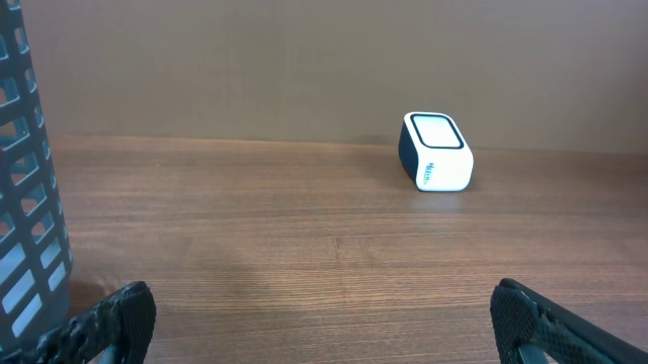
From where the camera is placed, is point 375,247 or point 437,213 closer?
point 375,247

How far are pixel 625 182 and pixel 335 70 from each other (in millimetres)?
568

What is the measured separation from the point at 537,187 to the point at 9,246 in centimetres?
64.6

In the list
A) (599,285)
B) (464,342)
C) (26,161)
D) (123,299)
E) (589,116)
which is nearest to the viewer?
(123,299)

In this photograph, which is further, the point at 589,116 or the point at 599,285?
the point at 589,116

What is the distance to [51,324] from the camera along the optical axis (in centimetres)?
24.6

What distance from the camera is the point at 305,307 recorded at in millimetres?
299

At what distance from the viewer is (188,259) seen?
1.108ft

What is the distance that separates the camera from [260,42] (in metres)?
0.532

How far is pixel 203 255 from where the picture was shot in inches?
13.54

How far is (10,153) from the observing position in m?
0.187

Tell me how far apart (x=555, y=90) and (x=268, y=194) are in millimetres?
583

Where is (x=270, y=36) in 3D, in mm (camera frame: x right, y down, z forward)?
(-88, -236, 528)

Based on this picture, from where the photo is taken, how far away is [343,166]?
55.3cm

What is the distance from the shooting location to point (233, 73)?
1.807 feet

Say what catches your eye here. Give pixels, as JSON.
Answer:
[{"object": "grey mesh basket", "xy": [19, 202]}]

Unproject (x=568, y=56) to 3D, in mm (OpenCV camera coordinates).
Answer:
(445, -233, 596)

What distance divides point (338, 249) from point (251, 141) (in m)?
0.316
